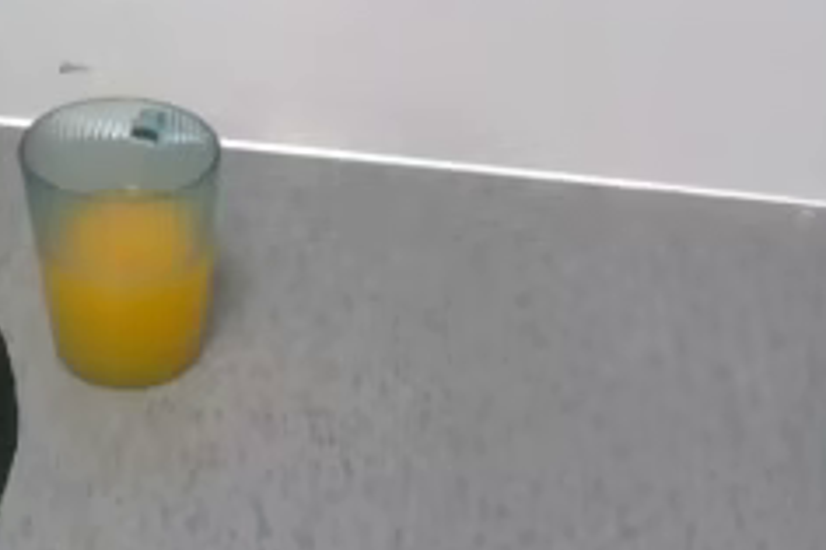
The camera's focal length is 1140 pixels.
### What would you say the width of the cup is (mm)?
roughly 74 millimeters

